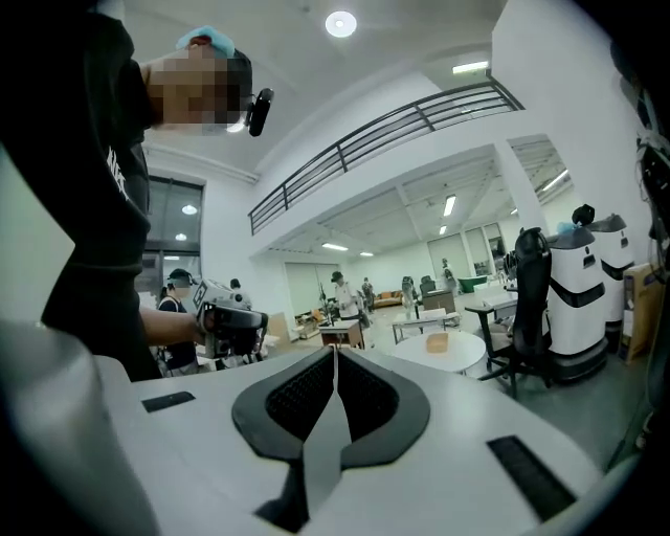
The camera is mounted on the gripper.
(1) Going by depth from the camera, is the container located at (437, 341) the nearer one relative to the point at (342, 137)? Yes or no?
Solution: Yes
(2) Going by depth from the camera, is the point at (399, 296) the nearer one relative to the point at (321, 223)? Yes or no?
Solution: No
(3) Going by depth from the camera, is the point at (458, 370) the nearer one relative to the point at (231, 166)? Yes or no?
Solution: Yes
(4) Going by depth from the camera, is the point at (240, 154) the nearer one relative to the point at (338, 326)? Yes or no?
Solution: No
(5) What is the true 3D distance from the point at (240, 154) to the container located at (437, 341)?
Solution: 5.36 m
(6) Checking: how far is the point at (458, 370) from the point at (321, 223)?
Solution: 3.49 m
